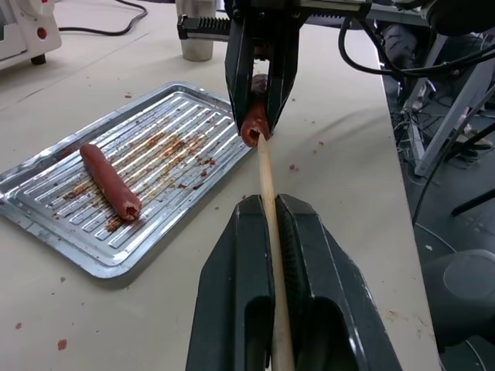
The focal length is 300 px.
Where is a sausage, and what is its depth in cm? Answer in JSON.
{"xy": [126, 204], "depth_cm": 21.1}
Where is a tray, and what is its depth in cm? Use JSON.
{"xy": [172, 142], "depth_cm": 28.5}
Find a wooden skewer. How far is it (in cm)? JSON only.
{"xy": [282, 357], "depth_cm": 6.2}
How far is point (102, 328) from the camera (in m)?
0.154
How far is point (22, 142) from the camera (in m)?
0.267
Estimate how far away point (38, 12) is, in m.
0.361
